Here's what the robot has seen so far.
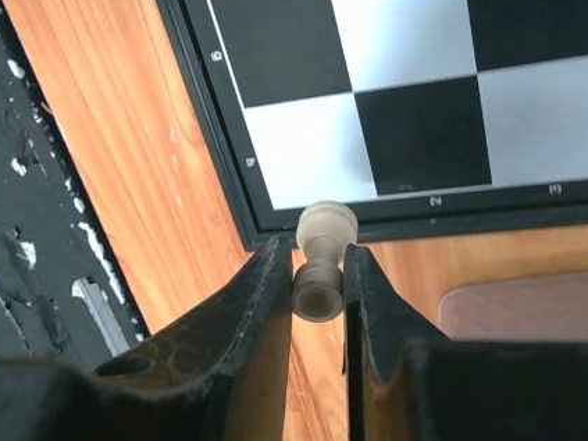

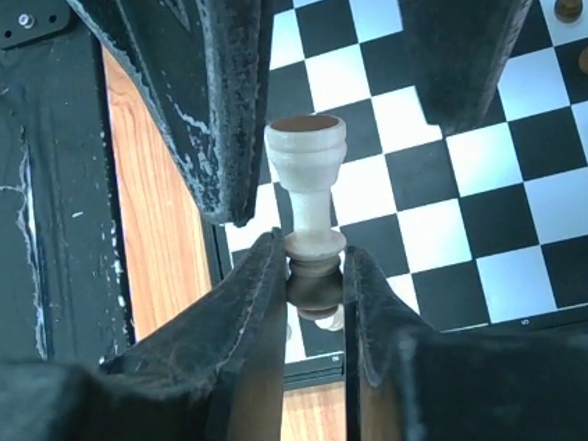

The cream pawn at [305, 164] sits 5.0 in from the camera.
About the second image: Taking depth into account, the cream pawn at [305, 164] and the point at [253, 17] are 2.0 in apart.
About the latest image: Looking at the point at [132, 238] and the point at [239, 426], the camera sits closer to the point at [239, 426].
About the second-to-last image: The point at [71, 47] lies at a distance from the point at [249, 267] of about 5.3 in.
